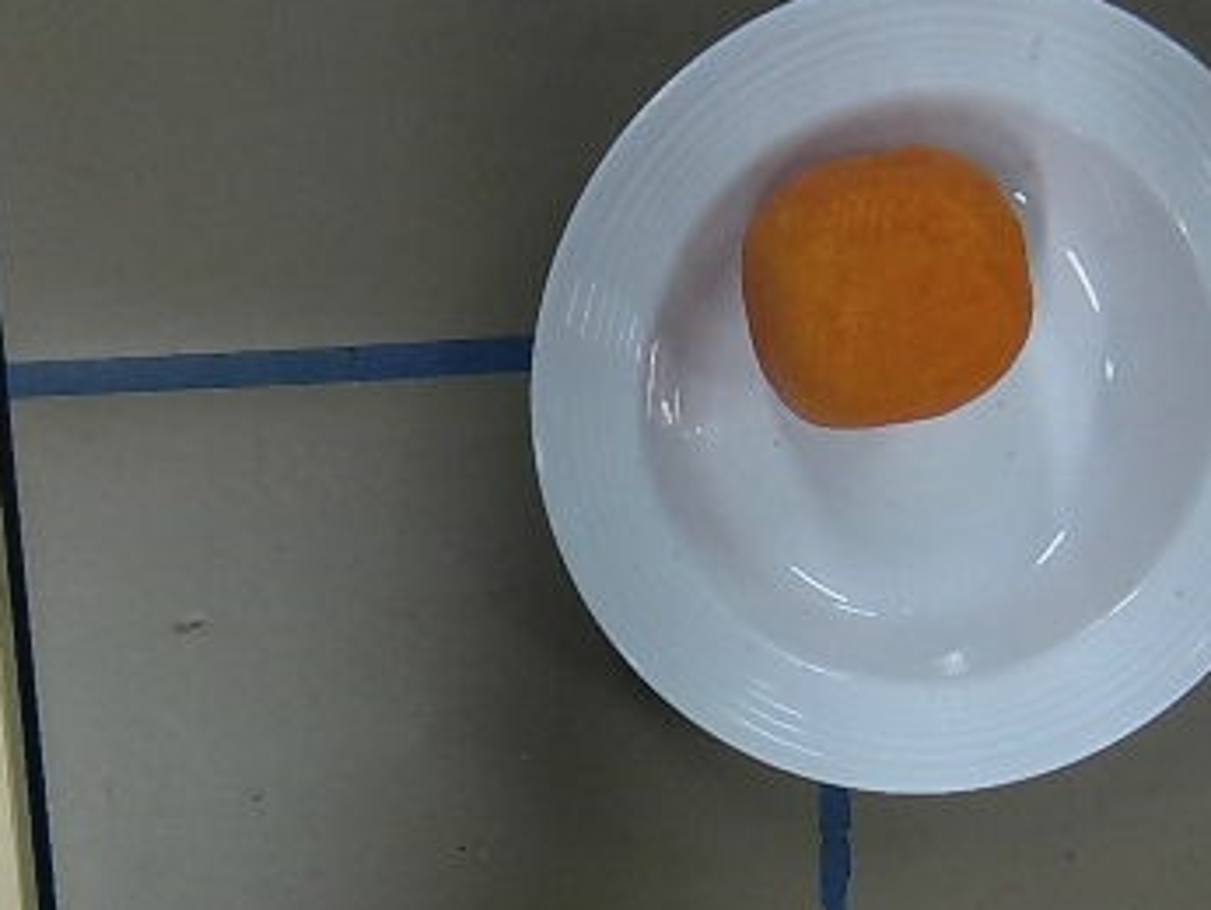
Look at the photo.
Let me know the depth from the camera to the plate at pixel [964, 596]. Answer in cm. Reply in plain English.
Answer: The plate at pixel [964, 596] is at a depth of 47.5 centimeters.
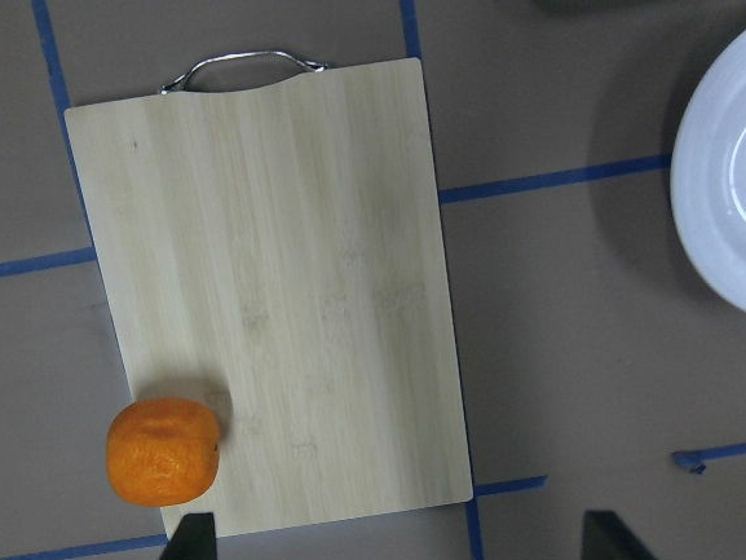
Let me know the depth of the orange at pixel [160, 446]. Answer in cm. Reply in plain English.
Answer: The orange at pixel [160, 446] is at a depth of 38.7 centimeters.
